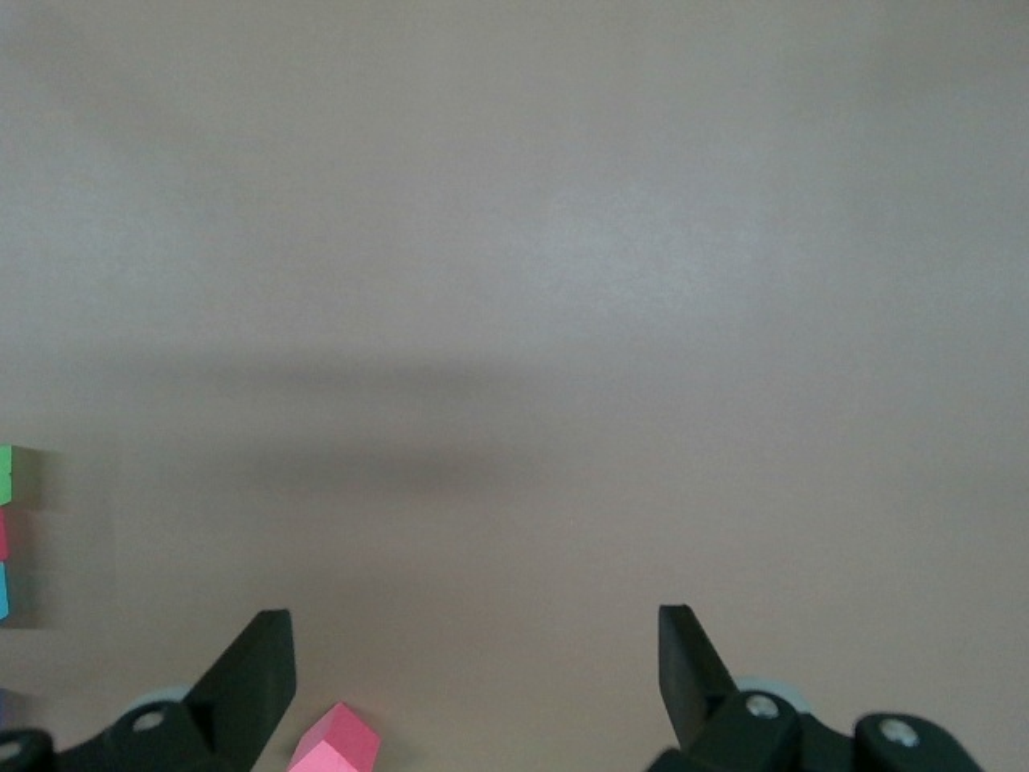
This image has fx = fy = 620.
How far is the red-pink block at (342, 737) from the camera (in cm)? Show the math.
Physical span ≈ 7.6 cm
Edge pixels: (303, 737), (378, 737)
Apparent span = 378 - 303 = 75 px
Distance from the camera = focal length · physical span / apparent span = 620 · 7.6 / 75 = 62.8 cm
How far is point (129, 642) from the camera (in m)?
0.640
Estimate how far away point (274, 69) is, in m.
0.562
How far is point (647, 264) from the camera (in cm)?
58.2
